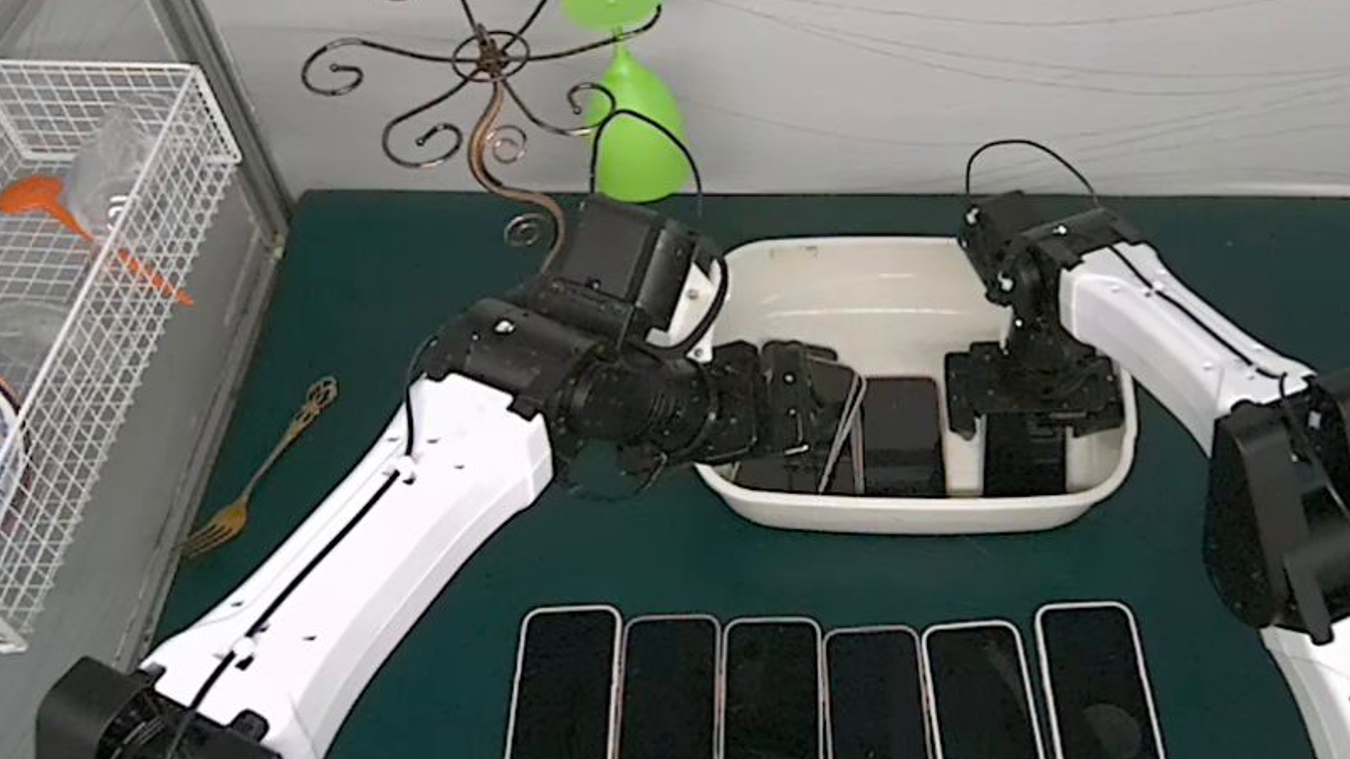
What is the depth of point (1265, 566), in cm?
64.8
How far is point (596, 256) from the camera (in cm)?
63.8
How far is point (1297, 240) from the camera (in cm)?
121.5
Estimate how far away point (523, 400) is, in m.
0.553
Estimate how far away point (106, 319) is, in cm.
67.2
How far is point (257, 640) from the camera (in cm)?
45.8
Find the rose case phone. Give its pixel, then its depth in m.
(670, 672), 0.920 m
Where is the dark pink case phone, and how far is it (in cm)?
(1095, 662), 93.4 cm
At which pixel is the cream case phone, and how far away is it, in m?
(979, 694), 0.904 m
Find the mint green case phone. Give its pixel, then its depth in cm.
(769, 722), 89.0 cm
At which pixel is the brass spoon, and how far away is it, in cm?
(212, 533), 100.1 cm
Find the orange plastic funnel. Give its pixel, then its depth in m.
(36, 193), 0.788 m
